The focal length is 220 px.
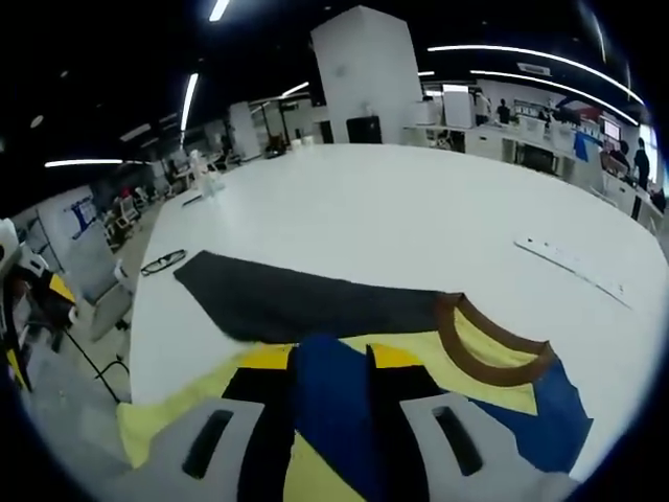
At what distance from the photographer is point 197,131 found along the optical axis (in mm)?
4238

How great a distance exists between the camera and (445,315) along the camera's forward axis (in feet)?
0.646

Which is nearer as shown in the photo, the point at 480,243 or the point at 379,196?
the point at 480,243

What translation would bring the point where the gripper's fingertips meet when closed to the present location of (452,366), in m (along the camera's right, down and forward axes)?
(0.094, 0.046, 0.025)

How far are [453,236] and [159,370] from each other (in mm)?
462

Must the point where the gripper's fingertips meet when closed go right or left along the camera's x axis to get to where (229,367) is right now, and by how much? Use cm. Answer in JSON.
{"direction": "left", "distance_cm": 11.8}

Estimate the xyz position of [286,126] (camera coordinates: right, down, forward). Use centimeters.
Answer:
(-119.3, -335.1, 518.6)

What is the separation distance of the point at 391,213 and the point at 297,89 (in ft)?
19.851

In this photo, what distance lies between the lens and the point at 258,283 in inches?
11.82

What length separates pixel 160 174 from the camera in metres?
4.114

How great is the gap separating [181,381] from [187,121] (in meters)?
6.141

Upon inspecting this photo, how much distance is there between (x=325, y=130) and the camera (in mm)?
3147

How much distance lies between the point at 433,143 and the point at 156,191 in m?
6.062

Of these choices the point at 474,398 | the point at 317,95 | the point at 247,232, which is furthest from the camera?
the point at 317,95

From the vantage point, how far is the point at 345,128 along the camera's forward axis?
8.904 ft

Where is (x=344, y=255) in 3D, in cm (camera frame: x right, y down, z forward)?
(1.9, 0.7, 32.1)

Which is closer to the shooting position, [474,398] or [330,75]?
[474,398]

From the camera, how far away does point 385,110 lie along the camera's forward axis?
2.270 meters

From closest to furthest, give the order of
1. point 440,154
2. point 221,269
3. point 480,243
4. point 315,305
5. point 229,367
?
1. point 229,367
2. point 315,305
3. point 480,243
4. point 221,269
5. point 440,154

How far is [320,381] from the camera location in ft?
0.551

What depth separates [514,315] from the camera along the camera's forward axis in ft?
0.562

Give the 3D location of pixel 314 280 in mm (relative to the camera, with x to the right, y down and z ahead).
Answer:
(-22, 39, 285)

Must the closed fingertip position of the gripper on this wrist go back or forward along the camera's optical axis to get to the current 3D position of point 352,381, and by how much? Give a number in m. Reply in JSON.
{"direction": "forward", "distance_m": 0.037}

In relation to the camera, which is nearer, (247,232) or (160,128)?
(247,232)

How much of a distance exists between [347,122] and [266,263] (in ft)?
8.382

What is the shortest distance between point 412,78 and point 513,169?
2.749 m

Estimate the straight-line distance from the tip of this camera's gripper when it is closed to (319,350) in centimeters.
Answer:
8.1
